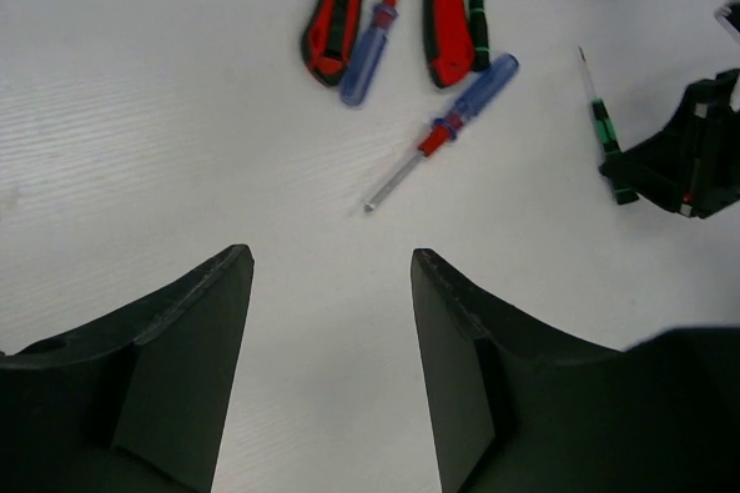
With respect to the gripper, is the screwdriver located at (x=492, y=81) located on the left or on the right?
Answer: Right!
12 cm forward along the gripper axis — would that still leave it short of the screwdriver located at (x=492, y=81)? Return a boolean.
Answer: true
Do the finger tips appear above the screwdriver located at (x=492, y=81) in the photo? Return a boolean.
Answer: False
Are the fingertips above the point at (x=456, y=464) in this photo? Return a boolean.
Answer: True
